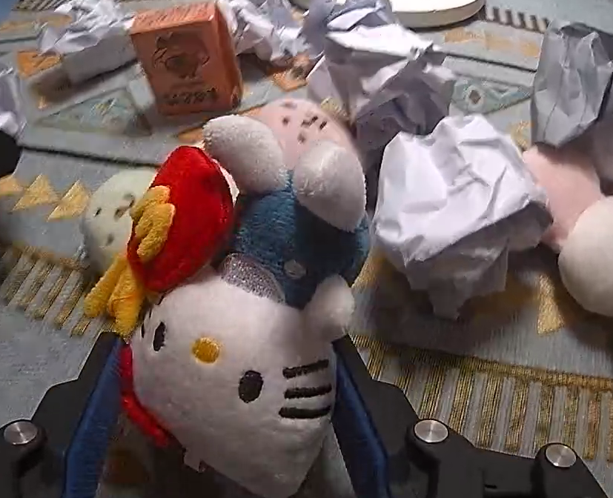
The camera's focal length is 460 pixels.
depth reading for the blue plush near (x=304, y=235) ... 97 millimeters
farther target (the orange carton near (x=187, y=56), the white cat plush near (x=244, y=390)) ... the orange carton
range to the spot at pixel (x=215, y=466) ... 104 millimeters
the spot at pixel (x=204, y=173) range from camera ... 100 millimeters
